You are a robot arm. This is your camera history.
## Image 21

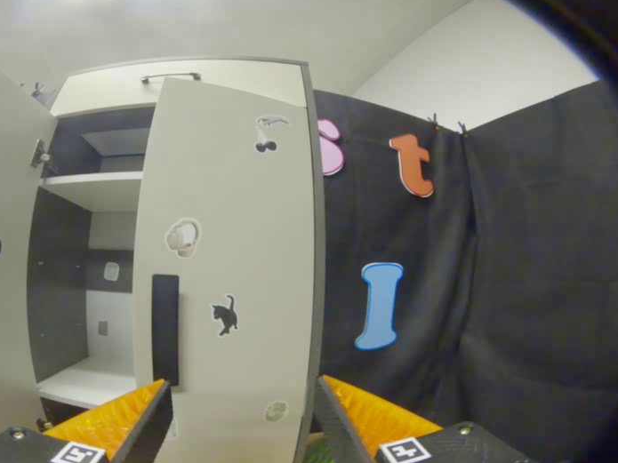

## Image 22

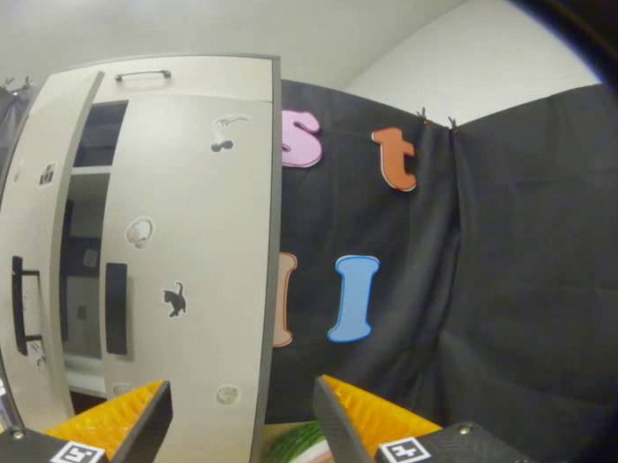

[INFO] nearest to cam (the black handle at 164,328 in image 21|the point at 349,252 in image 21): the black handle at 164,328 in image 21
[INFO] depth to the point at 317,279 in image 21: 427 millimetres
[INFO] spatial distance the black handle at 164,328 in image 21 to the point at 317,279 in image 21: 235 millimetres
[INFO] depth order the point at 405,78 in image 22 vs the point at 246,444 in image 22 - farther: the point at 405,78 in image 22
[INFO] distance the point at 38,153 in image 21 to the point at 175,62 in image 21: 337 millimetres
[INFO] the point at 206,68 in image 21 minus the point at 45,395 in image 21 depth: 205 millimetres
